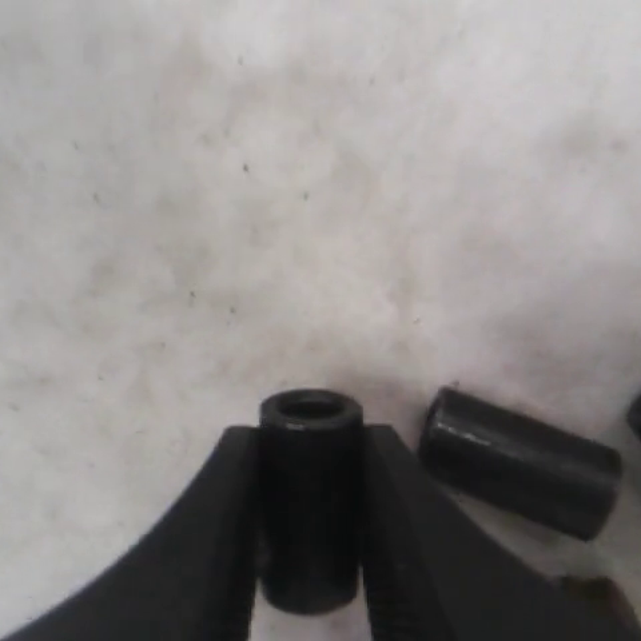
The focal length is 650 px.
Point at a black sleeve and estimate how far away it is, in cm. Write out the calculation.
Pixel: (310, 514)
Endpoints: (310, 389), (310, 614)
Size in the image = 614 - 389 = 225 px
Real size ~ 3.7 cm
Distance = focal length * real size / size in the image = 650 * 3.7 / 225 = 10.7 cm
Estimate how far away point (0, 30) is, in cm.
14.4
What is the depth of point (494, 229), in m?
0.13
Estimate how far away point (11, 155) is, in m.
0.15
